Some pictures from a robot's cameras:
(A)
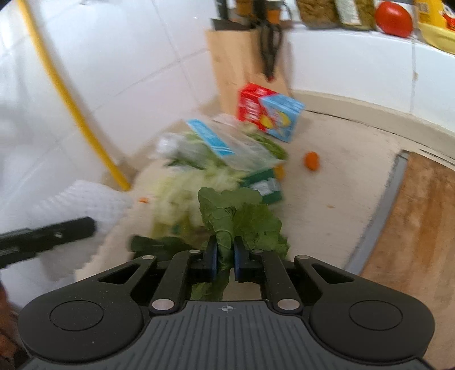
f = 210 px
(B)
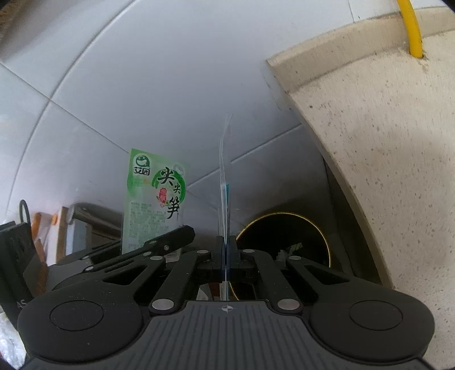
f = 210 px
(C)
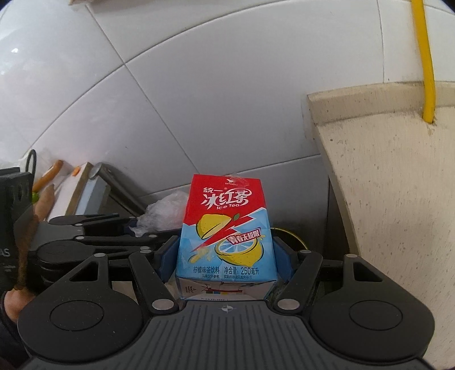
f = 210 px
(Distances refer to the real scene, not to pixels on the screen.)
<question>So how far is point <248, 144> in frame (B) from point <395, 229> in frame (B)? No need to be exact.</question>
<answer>20 cm.</answer>
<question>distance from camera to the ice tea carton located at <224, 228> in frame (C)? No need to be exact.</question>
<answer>12 cm.</answer>
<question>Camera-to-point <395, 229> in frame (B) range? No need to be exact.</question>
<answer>11 cm.</answer>
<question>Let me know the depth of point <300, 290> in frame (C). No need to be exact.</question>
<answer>6 cm.</answer>
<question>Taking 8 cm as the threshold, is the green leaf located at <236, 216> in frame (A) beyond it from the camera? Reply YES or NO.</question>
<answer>YES.</answer>
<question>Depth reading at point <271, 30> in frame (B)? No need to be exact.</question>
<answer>15 cm.</answer>
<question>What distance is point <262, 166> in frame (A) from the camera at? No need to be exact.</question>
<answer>23 cm.</answer>
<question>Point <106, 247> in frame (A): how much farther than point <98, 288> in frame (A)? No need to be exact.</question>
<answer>25 cm.</answer>
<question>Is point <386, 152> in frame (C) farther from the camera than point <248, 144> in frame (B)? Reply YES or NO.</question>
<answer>NO.</answer>
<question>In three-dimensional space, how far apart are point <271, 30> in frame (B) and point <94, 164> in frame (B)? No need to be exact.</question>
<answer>25 cm.</answer>
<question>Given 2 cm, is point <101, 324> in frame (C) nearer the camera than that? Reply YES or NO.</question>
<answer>NO.</answer>
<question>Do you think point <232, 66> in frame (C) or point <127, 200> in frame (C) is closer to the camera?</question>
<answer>Point <232, 66> in frame (C).</answer>
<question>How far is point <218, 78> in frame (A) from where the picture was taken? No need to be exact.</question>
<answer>39 cm.</answer>
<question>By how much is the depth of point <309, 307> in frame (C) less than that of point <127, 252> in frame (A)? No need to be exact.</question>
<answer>23 cm.</answer>
